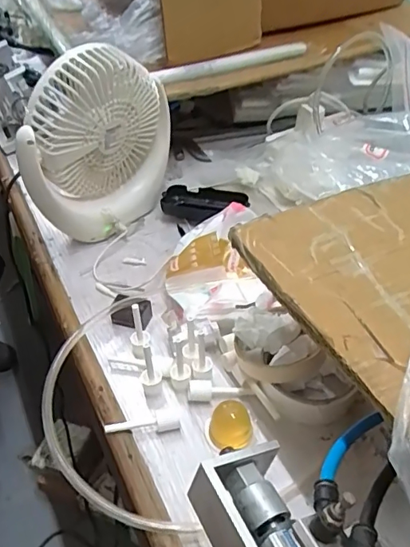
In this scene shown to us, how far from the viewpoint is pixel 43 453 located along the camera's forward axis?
3.558 ft

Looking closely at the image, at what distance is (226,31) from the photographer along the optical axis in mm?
757

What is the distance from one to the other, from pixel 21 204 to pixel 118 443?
433 mm

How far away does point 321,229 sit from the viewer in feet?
1.321

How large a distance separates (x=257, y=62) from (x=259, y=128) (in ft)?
0.415

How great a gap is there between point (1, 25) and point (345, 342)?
1.314 metres

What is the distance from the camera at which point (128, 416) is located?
1.410ft

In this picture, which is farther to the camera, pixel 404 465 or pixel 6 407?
pixel 6 407

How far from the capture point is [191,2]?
27.45 inches

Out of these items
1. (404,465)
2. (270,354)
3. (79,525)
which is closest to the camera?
(404,465)

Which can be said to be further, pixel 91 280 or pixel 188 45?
pixel 188 45

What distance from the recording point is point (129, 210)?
2.153 ft

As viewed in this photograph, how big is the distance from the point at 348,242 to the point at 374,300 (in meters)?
0.065

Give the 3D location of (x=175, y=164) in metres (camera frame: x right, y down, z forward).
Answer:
(-0.045, -0.166, 0.767)

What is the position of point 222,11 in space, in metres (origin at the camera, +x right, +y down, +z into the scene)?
(0.024, -0.377, 0.733)

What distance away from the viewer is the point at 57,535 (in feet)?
3.450

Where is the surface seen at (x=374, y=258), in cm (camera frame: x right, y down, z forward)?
(12.4, -1.1, 37.0)

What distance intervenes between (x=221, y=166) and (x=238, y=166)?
0.077 m

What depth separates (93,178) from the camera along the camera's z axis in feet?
1.981

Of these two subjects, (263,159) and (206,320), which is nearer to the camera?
(206,320)

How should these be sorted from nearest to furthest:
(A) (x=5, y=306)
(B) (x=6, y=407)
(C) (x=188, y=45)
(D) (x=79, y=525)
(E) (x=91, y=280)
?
(E) (x=91, y=280), (C) (x=188, y=45), (D) (x=79, y=525), (B) (x=6, y=407), (A) (x=5, y=306)

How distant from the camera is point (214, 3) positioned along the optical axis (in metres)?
0.719

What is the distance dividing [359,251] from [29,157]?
362mm
